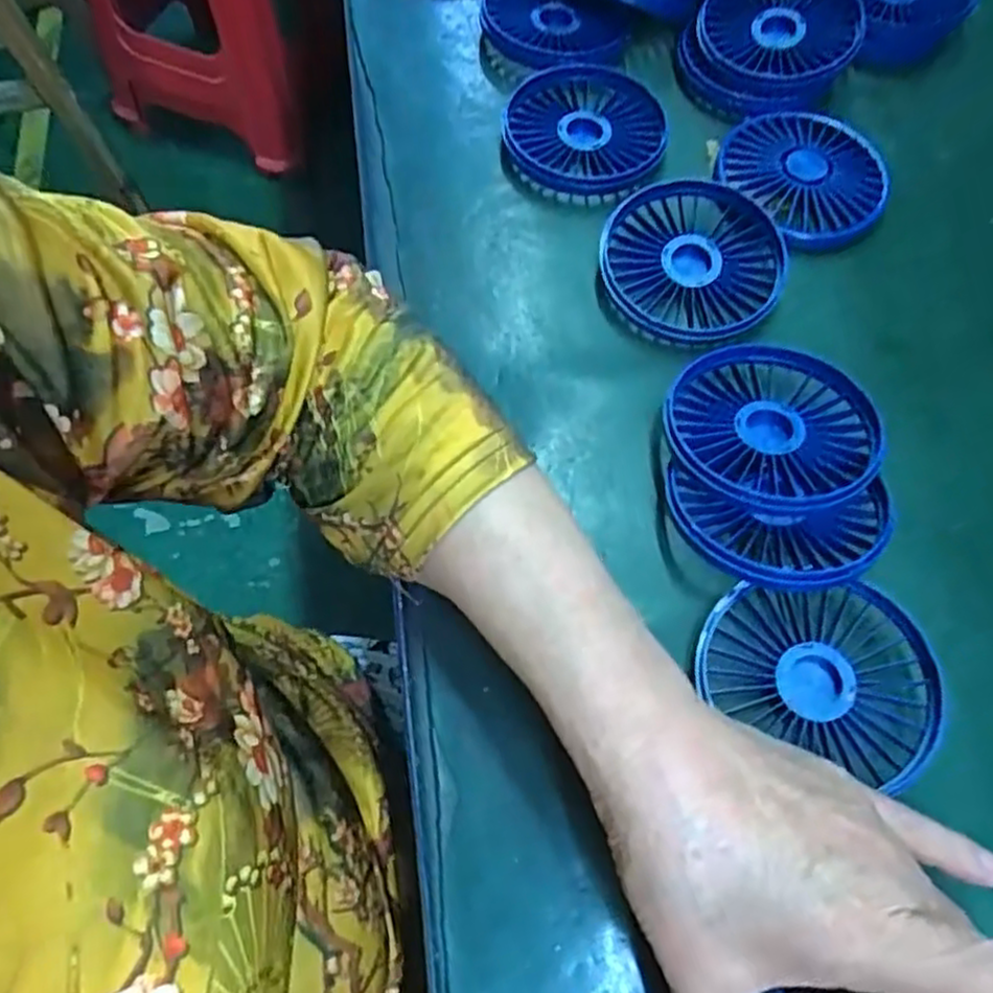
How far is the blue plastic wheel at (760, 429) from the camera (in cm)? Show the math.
Endpoints: (663, 429), (883, 429)
Actual span: about 9.4 cm
Span in pixels = 883 - 663 = 220 px
Focal length: about 760 px
Depth = focal length * actual span / span in pixels = 760 * 9.4 / 220 = 32.5 cm
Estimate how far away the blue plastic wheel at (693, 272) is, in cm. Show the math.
Endpoints: (598, 262), (787, 262)
Actual span: about 9.4 cm
Span in pixels = 787 - 598 = 189 px
Depth = focal length * actual span / span in pixels = 760 * 9.4 / 189 = 37.8 cm
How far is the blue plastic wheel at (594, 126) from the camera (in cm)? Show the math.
Endpoints: (501, 134), (667, 134)
Actual span: about 9.0 cm
Span in pixels = 667 - 501 = 166 px
Depth = focal length * actual span / span in pixels = 760 * 9.0 / 166 = 41.2 cm
